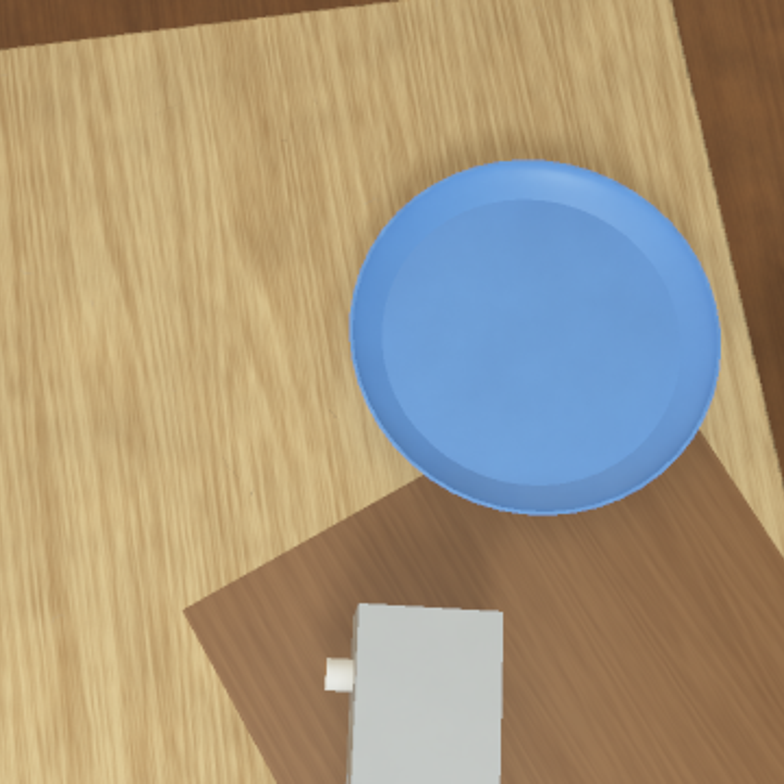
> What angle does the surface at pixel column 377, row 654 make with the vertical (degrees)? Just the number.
90
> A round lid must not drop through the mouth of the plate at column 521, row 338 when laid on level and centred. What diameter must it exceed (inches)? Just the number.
7.7
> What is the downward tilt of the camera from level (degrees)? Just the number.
74
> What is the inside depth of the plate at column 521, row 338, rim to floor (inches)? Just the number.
0.5
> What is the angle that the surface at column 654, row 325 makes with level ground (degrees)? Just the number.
0
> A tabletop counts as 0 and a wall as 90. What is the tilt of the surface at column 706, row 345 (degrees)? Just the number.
40
